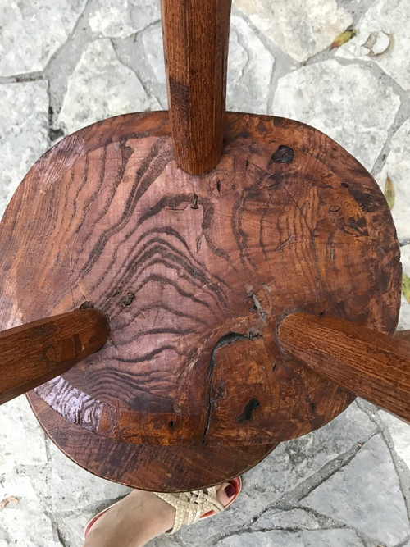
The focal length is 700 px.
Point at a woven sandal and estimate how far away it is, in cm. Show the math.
Position in the image: (185, 506)
Endpoints: (85, 527), (238, 494)
Size in pixels = sqrt((238 - 85)^2 + (527 - 494)^2) = 157 px
Physical size: about 21.5 cm
Depth = focal length * physical size / size in pixels = 700 * 21.5 / 157 = 95.9 cm
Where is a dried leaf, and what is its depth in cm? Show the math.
Position in the image: (389, 192)
Endpoints: (388, 175), (390, 209)
Size in pixels = sqrt((390 - 388)^2 + (209 - 175)^2) = 34 px
Physical size: about 4.8 cm
Depth = focal length * physical size / size in pixels = 700 * 4.8 / 34 = 98.8 cm
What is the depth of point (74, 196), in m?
0.66
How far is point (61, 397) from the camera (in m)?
0.65
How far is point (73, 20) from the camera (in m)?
0.95
